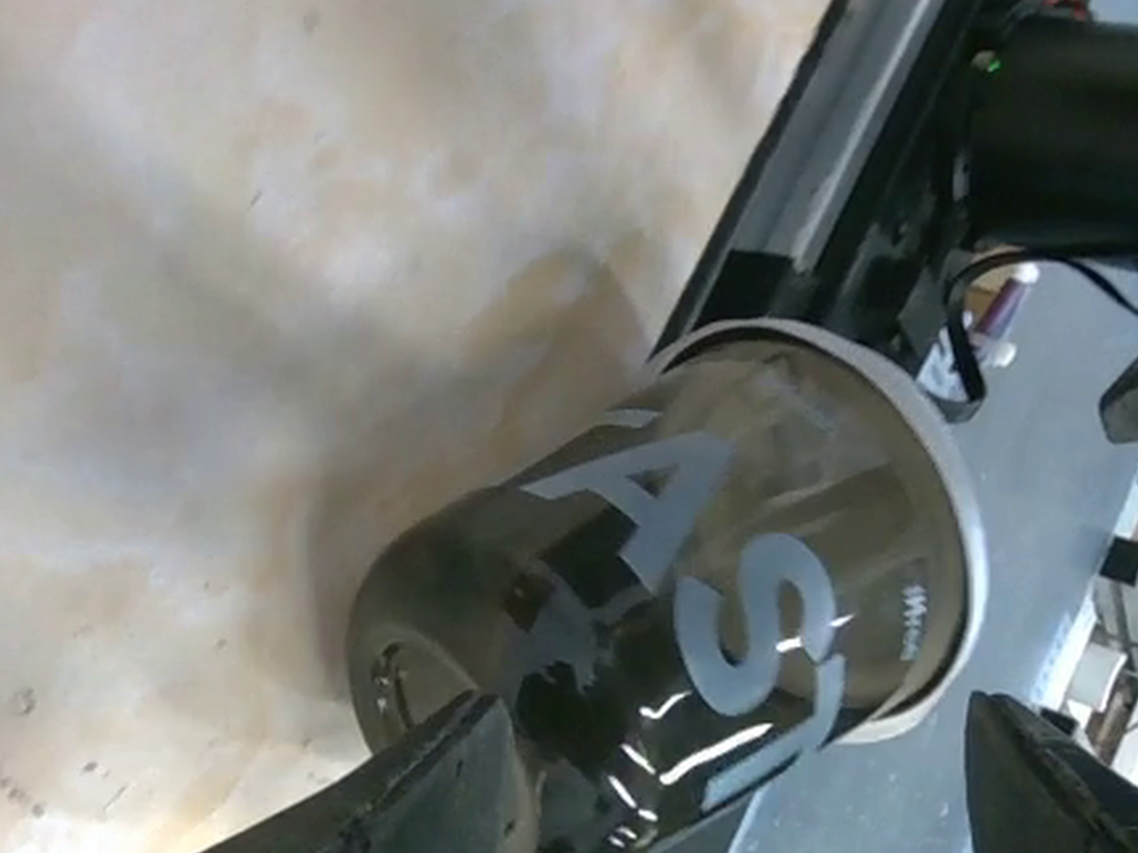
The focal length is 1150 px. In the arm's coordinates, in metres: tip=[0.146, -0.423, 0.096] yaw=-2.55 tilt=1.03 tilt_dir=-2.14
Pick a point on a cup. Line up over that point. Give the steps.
Cup: at (706, 603)
Spot straight below the gripper: (523, 639)
Offset right in the image ≈ 0.021 m
Offset up in the image ≈ 0.001 m
Image right, in the arm's axes = (cos(yaw), sin(yaw)) = (cos(-2.55), sin(-2.55)) = (-0.830, -0.558)
Image up, in the arm's axes = (-sin(yaw), cos(yaw)) = (0.558, -0.830)
Move = offset right × image right + offset up × image up = 0.021 × (-0.830, -0.558) + 0.001 × (0.558, -0.830) = (-0.017, -0.013) m
New position = tip + move = (0.146, -0.423) + (-0.017, -0.013) = (0.129, -0.436) m
Distance to move = √((-0.017)² + (-0.013)²) = 0.021 m
Lined up before moving (within 0.02 m)? 0.021 ≥ 0.02, so no
